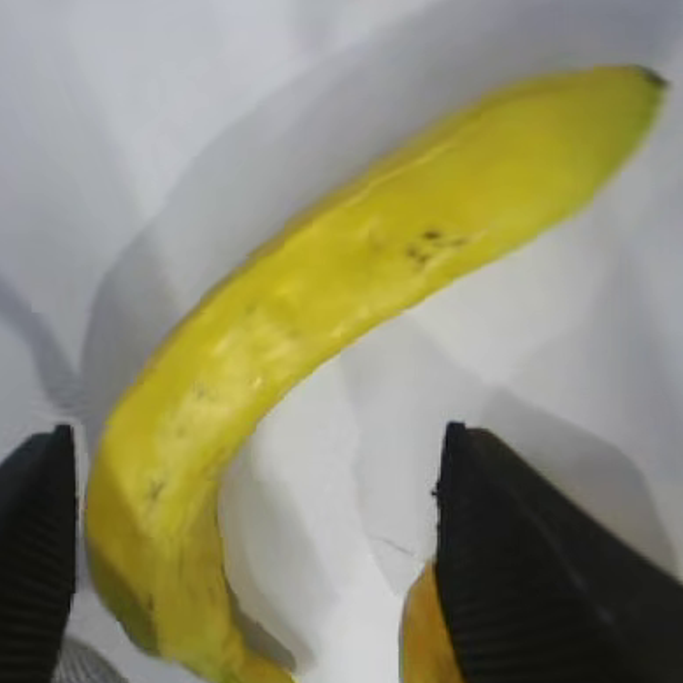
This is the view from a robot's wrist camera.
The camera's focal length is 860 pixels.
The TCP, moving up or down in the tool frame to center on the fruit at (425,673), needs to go 7.9 cm down.
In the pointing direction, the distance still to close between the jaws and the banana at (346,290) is 7.2 cm.
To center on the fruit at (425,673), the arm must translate right.
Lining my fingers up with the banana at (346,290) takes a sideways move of 2.2 cm to the right.
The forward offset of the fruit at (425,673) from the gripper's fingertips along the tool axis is 4.0 cm.
